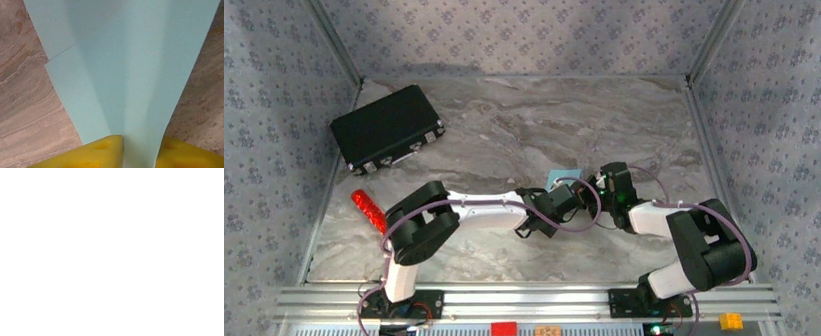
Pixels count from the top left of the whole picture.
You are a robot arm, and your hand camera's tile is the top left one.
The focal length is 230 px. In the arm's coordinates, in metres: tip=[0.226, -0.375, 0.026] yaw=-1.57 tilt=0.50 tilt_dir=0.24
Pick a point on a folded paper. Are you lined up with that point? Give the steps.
Folded paper: at (129, 24)
Where the gripper would land: (136, 145)
Error right in the picture ≈ -0.003 m
Error up in the picture ≈ 0.051 m
Picture right, in the arm's axes = (cos(yaw), sin(yaw)) = (cos(-1.57), sin(-1.57)) = (0.001, -1.000)
Picture up, in the arm's axes = (-sin(yaw), cos(yaw)) = (1.000, 0.001)
Move = error right · picture right + error up · picture up = -0.003 · (0.001, -1.000) + 0.051 · (1.000, 0.001) = (0.051, 0.003) m
New position = tip + move = (0.226, -0.375) + (0.051, 0.003) = (0.277, -0.372) m
Length of the move = √(0.051² + 0.003²) = 0.051 m
Lined up (within 0.02 m)? 0.051 ≥ 0.02, so no
